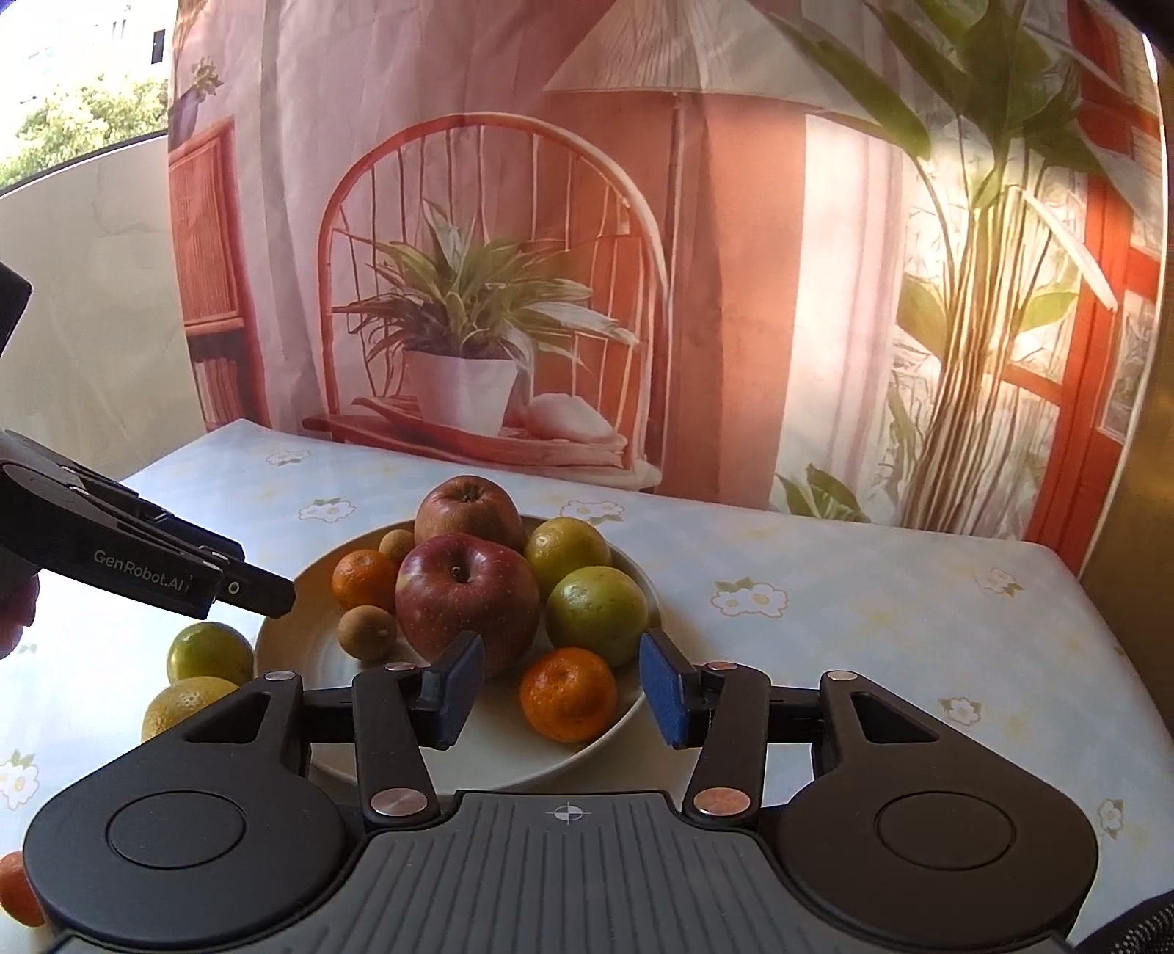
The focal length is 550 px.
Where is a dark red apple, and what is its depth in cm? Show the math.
Pixel: (458, 581)
Endpoints: (397, 583), (538, 622)
Apparent span = √((538 − 397)² + (622 − 583)²) = 146 px
Physical span ≈ 6.2 cm
Distance from the camera = focal length × physical span / apparent span = 550 × 6.2 / 146 = 23.4 cm
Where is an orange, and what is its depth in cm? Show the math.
Pixel: (569, 693)
Endpoints: (519, 695), (617, 695)
Apparent span = 617 − 519 = 98 px
Physical span ≈ 3.9 cm
Distance from the camera = focal length × physical span / apparent span = 550 × 3.9 / 98 = 21.9 cm
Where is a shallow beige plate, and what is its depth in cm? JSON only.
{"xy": [499, 753], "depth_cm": 20.7}
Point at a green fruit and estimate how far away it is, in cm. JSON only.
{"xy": [218, 650], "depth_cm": 20.5}
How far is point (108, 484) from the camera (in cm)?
18.5
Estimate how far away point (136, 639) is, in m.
0.256
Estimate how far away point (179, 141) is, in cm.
50.5
